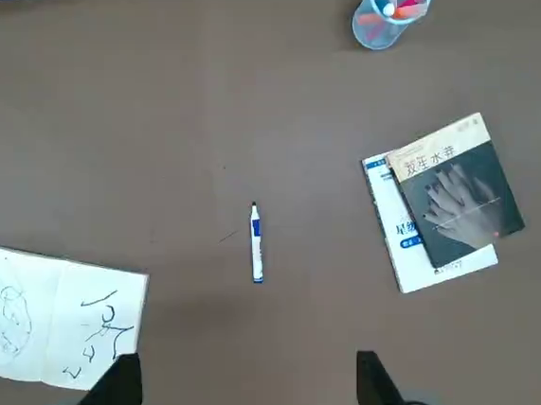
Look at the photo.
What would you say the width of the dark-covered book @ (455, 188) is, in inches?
About 6.4 inches
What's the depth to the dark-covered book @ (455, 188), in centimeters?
About 60.0 centimeters
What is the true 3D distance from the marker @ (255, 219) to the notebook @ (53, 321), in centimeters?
About 37.9 centimeters
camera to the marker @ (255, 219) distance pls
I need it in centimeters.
About 61.1 centimeters
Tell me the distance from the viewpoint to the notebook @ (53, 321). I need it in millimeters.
About 609 millimeters
